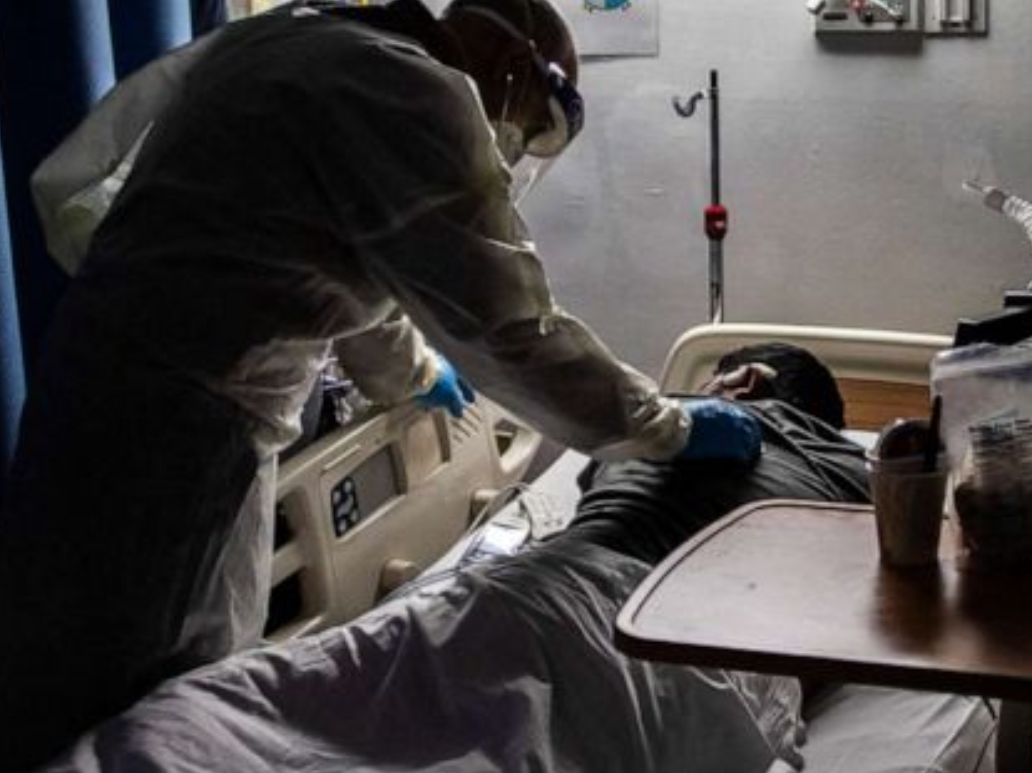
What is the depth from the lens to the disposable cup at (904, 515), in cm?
127.6
